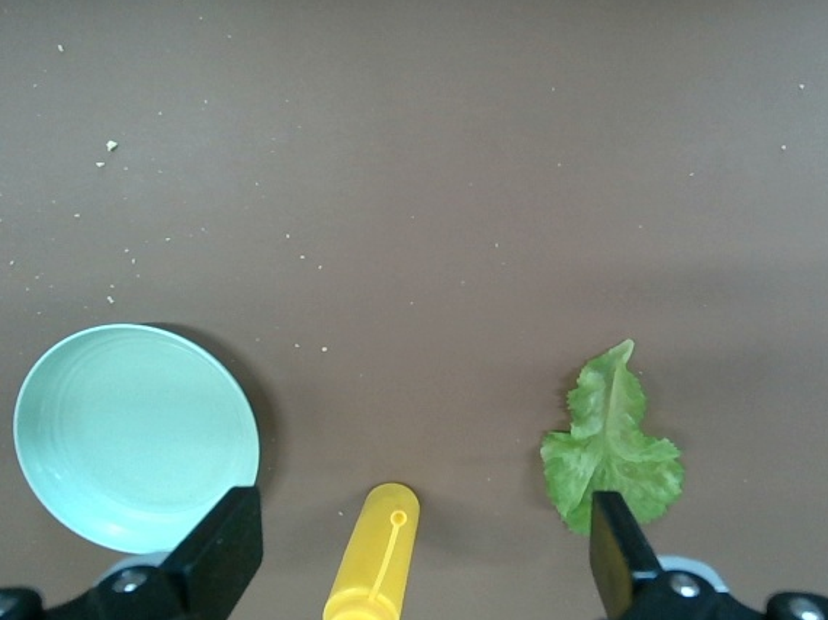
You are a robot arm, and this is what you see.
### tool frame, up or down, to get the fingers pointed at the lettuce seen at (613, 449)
Shift down.

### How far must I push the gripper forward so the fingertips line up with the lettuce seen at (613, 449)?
Approximately 28.6 cm.

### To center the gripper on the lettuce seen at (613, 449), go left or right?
I'm going with right.

